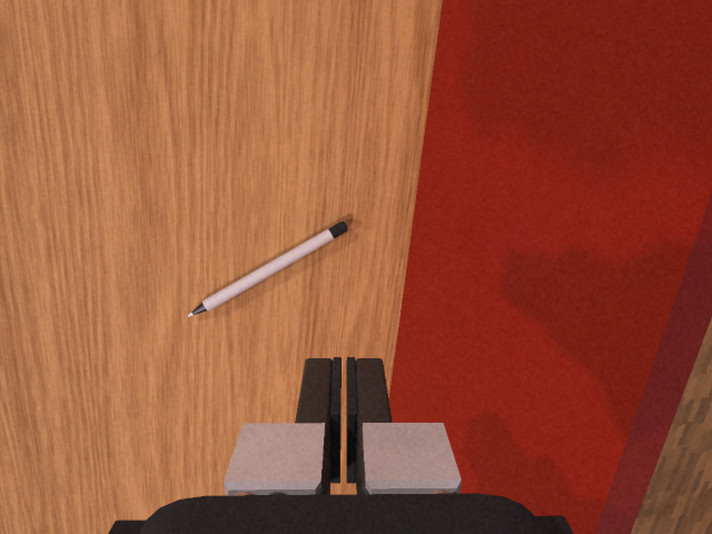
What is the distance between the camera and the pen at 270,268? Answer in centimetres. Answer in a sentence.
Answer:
The estimated depth of the pen at 270,268 from the camera is 26.2 centimetres.
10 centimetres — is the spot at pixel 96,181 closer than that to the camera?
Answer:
nope
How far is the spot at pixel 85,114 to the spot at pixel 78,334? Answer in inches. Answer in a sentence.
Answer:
The straight-line distance between the spot at pixel 85,114 and the spot at pixel 78,334 is 4.9 inches.
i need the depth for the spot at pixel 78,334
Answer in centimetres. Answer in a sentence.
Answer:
The spot at pixel 78,334 lies at roughly 24.6 centimetres from the camera.
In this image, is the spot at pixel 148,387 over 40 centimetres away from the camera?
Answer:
nope
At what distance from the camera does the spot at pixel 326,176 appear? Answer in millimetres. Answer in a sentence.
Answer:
The spot at pixel 326,176 appears at a camera distance of 263 millimetres.
